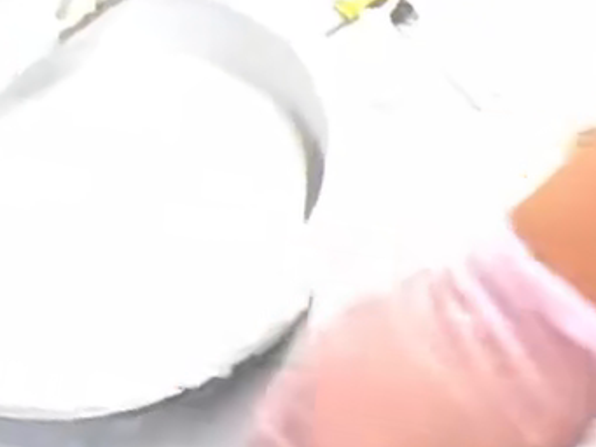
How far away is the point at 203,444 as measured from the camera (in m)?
0.519

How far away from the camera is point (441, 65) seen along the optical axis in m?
0.660

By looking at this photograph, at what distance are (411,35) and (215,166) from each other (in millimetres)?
163

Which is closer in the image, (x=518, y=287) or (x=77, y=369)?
(x=518, y=287)

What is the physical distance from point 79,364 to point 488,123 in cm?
25.1

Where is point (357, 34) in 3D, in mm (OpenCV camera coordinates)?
(32, -102, 677)

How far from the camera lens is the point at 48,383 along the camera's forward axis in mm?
483

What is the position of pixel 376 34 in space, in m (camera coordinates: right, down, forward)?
(0.043, -0.102, 0.675)

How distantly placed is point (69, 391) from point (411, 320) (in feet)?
0.611

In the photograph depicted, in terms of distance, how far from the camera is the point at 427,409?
327 mm

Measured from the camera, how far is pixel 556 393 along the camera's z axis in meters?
0.322

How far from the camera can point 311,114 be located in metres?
0.577

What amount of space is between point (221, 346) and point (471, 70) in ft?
0.790

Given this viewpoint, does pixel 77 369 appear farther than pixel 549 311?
Yes

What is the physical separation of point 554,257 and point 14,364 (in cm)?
24.4

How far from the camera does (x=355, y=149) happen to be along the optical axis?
2.054 ft

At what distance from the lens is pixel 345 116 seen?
0.638 metres

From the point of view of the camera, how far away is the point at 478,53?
0.657 metres

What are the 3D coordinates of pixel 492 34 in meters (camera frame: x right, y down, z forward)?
(0.103, -0.101, 0.661)

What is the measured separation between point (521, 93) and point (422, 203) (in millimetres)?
85
